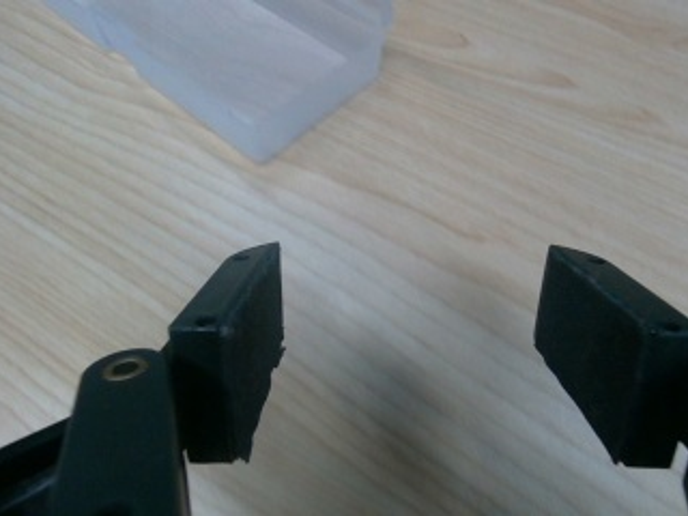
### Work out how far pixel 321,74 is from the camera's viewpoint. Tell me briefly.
Along the camera's viewing axis, pixel 321,74 is 19.6 centimetres out.

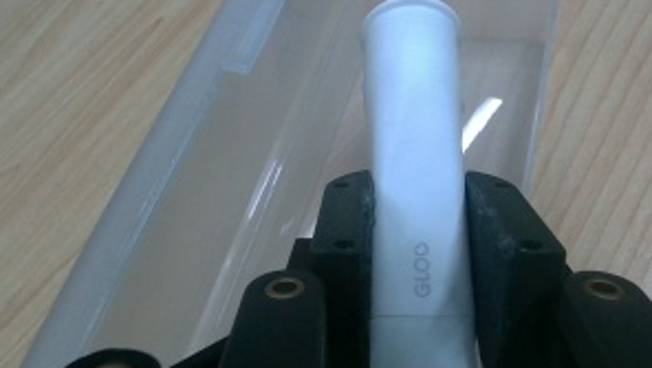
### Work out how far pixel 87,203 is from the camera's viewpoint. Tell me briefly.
Along the camera's viewing axis, pixel 87,203 is 19.6 centimetres out.

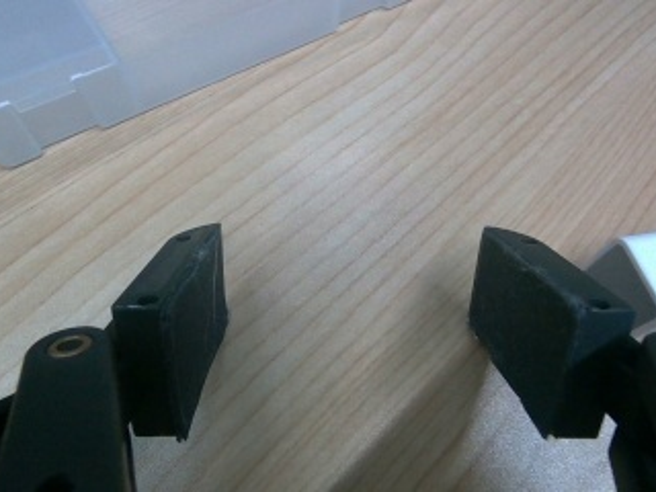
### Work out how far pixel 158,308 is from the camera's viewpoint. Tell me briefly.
Along the camera's viewing axis, pixel 158,308 is 6.2 centimetres out.

